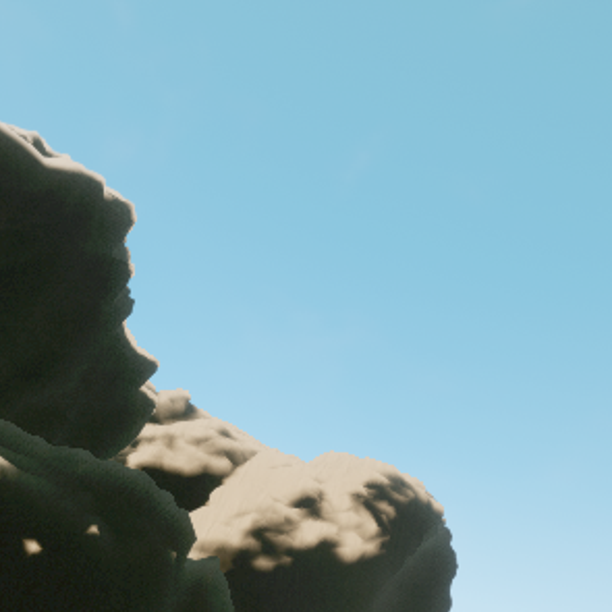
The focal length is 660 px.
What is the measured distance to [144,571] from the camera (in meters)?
13.9

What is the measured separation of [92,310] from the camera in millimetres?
36631

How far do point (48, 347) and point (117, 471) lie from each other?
1965 cm

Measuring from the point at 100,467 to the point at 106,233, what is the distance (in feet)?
85.8

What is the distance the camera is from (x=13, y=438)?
17.6 meters

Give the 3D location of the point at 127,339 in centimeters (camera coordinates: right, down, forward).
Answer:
(-1384, 262, 4956)

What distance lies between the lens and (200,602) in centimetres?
1752

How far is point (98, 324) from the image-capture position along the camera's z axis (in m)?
38.4

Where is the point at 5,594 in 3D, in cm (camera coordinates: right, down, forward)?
(-552, 530, 1085)

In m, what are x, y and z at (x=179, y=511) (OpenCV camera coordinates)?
(-3.74, 6.07, 18.60)

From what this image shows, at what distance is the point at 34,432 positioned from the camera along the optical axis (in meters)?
36.9

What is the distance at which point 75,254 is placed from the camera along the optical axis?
3525 centimetres

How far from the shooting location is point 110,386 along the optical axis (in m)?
48.5

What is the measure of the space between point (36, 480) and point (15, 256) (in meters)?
19.9

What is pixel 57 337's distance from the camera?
35248 mm
